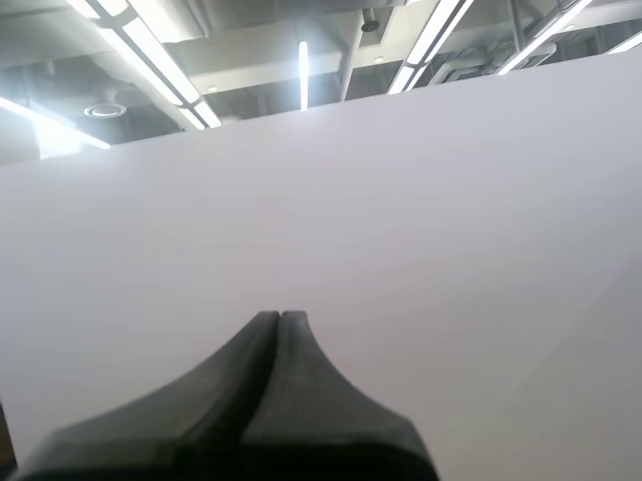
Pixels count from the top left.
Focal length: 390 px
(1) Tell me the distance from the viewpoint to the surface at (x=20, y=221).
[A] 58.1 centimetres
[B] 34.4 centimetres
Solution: A
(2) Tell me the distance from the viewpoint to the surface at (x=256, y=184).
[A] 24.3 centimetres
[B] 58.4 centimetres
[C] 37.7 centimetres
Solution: B
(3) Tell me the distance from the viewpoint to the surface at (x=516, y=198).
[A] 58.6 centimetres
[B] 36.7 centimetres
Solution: A
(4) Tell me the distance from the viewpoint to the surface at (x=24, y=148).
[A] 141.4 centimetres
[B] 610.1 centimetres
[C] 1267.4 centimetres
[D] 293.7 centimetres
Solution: D
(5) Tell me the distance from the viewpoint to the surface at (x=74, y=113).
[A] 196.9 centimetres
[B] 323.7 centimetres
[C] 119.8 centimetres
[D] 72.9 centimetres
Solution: B
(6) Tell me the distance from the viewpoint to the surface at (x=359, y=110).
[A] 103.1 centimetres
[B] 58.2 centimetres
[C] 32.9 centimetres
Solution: B
